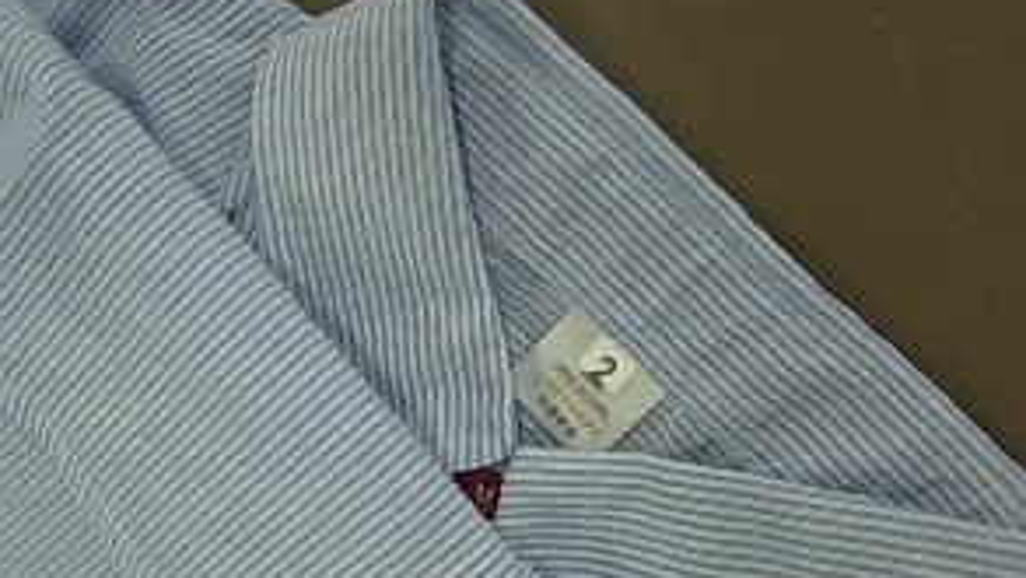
Q1. Check whether the width of the label at column 579, row 380 is under 1 cm.
A1. No

Q2. Report the depth value at the label at column 579, row 380. A rough figure will do. Tell me briefly.
A2. Estimated at 32 cm.

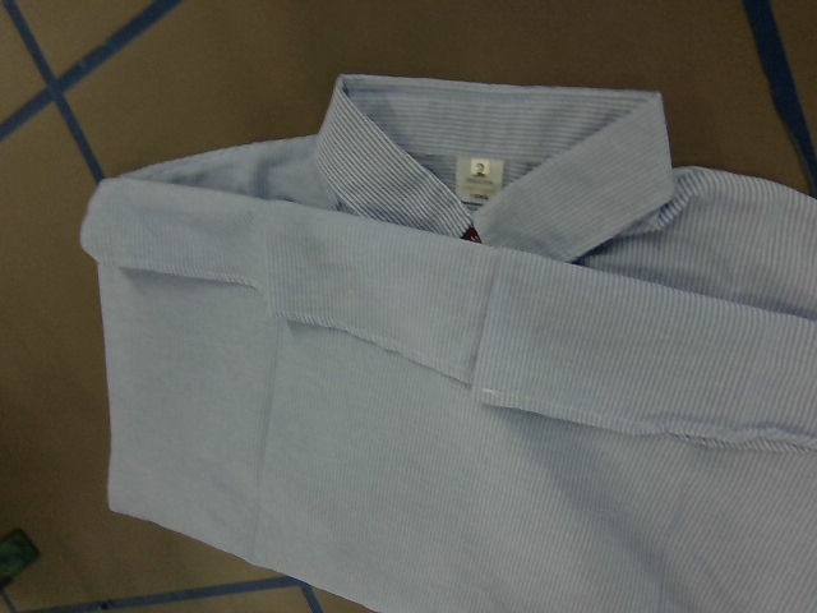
Q3. Report the depth value at the shirt at column 554, row 415. A rough figure will do. Tell me briefly.
A3. Estimated at 31 cm.

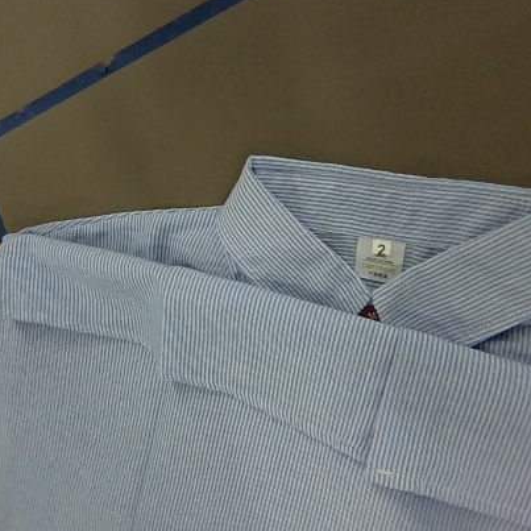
Q4. Report the depth value at the shirt at column 198, row 409. A rough figure will do. Tell me briefly.
A4. Estimated at 38 cm.

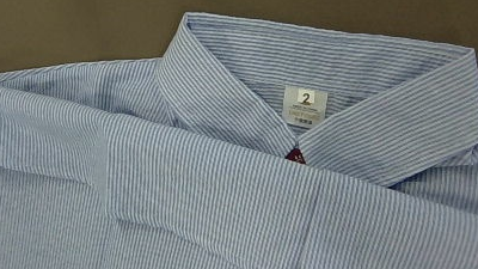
Q5. Report the depth value at the shirt at column 136, row 231. A rough figure will do. Tell me briefly.
A5. Estimated at 37 cm.

